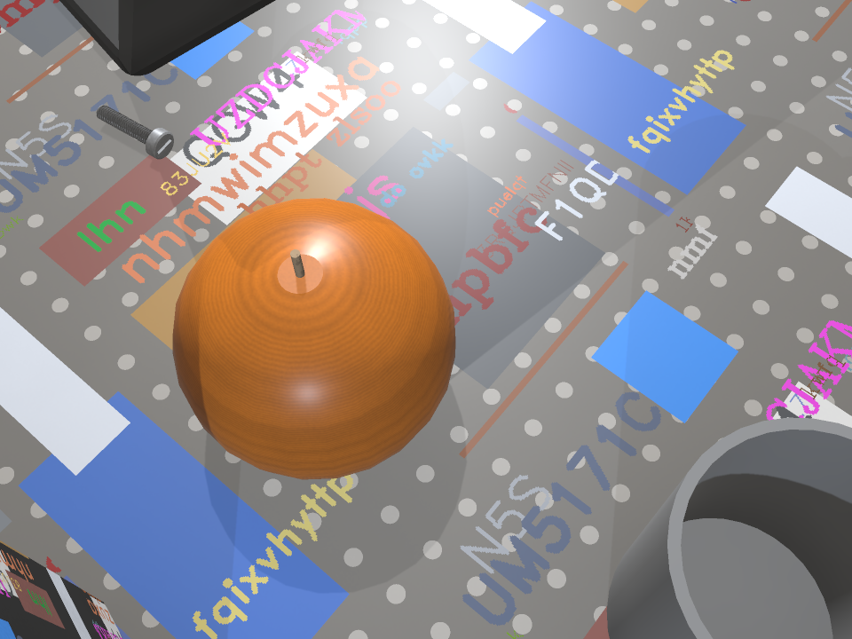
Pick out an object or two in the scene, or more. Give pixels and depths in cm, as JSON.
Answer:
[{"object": "bolt", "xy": [152, 138], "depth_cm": 34.9}]

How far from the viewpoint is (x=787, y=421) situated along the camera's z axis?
0.723ft

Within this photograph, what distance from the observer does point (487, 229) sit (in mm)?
342

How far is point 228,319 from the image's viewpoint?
0.244m

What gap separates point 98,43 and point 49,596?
0.243m

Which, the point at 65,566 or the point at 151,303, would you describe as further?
the point at 151,303

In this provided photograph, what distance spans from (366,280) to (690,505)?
0.114 m

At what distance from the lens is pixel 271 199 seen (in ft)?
1.146

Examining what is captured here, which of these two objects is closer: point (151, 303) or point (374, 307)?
point (374, 307)

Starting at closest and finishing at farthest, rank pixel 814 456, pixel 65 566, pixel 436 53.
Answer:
1. pixel 814 456
2. pixel 65 566
3. pixel 436 53

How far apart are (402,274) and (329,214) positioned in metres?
0.028

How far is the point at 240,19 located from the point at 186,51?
0.027 m

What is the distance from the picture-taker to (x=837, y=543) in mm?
258

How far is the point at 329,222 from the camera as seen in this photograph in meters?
0.256

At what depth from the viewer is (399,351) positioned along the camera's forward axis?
24.7cm

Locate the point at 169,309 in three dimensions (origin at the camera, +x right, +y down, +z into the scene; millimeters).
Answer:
(-90, -4, 328)

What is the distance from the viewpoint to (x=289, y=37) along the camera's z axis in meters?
0.386

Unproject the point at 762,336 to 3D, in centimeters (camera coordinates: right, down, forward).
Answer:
(11.6, 0.6, 32.1)
